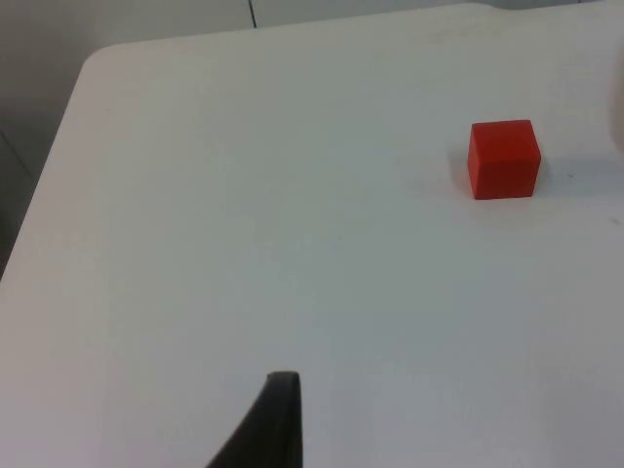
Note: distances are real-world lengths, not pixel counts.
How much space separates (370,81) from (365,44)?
73mm

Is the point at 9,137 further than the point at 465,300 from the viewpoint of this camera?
Yes

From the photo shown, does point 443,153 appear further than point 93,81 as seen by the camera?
No

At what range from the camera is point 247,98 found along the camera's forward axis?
66.7 cm

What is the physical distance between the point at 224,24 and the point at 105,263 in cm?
37.7

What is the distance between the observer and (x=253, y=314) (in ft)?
1.564

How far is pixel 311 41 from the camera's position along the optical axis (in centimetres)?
72.8

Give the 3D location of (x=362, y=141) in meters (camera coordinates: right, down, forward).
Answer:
(0.047, -0.103, 0.600)

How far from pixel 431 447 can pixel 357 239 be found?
188mm

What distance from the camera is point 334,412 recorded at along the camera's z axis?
1.364ft

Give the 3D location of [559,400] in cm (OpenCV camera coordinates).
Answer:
(16.4, 10.5, 40.6)

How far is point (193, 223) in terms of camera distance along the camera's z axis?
54.9cm

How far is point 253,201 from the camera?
1.841ft

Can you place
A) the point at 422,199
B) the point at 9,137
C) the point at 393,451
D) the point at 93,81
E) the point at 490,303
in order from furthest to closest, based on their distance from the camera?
the point at 9,137 → the point at 93,81 → the point at 422,199 → the point at 490,303 → the point at 393,451

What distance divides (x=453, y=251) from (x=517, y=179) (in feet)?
0.275

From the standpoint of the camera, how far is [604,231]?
1.626 feet

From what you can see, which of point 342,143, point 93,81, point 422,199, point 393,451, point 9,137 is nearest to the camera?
point 393,451

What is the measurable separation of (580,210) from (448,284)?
0.456 ft

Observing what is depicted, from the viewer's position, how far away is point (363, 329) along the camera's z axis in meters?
0.458

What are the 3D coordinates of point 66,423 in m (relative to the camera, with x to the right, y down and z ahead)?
(-0.178, 0.128, 0.431)

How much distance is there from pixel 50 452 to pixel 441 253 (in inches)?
12.95

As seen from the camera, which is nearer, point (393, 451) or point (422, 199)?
point (393, 451)

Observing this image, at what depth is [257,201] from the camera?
56.1cm
